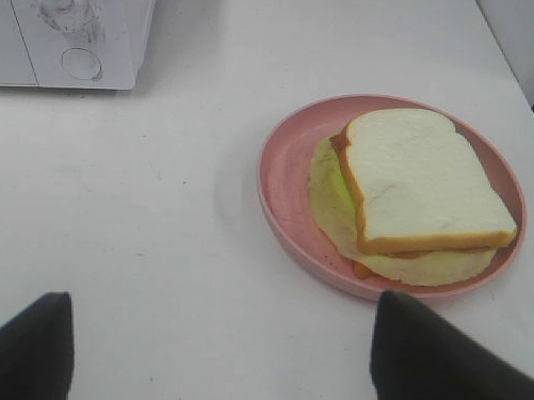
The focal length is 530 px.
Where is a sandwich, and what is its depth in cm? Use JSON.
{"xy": [403, 198], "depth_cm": 38.9}
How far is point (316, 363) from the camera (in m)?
0.36
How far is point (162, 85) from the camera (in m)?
0.55
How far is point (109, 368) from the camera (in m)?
0.36
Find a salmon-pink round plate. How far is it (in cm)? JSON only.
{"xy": [290, 147], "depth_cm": 47.4}
